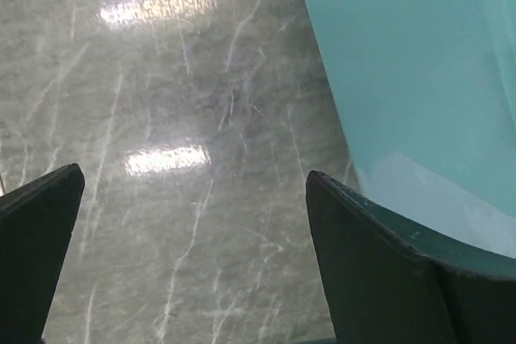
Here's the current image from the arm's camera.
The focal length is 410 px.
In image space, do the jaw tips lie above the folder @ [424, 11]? No.
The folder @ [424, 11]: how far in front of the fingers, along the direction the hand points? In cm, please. Close to 22.0 cm.
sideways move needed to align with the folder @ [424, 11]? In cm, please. For the folder @ [424, 11]: 19.0 cm to the right.
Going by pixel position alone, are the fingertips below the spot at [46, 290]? No.
